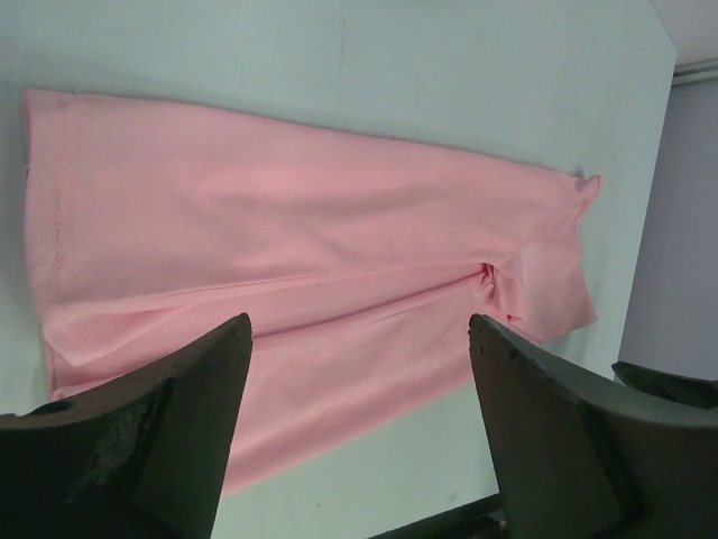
What is the lateral distance, with direction, from the gripper tips to the pink cloth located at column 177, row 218?
left: 4 in
Estimate how much forward motion is left before the fingertips draw level with the pink cloth.
4 in
